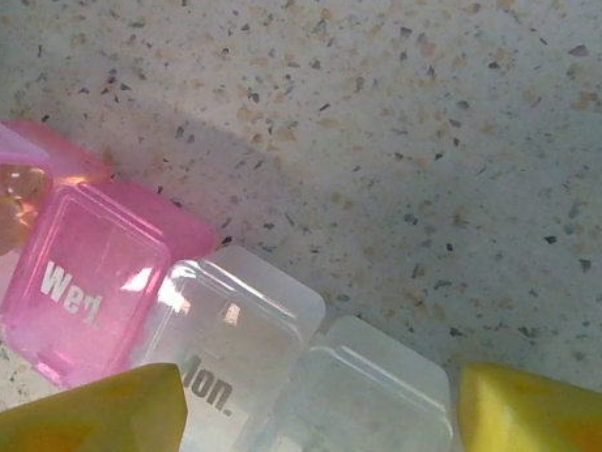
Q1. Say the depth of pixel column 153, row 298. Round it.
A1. 10 centimetres, roughly.

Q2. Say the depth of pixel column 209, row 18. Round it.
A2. 12 centimetres, roughly.

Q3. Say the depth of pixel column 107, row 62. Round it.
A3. 12 centimetres, roughly.

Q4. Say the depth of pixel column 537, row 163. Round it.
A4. 11 centimetres, roughly.

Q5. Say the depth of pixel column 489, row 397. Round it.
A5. 8 centimetres, roughly.

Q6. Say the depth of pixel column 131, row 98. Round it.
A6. 12 centimetres, roughly.

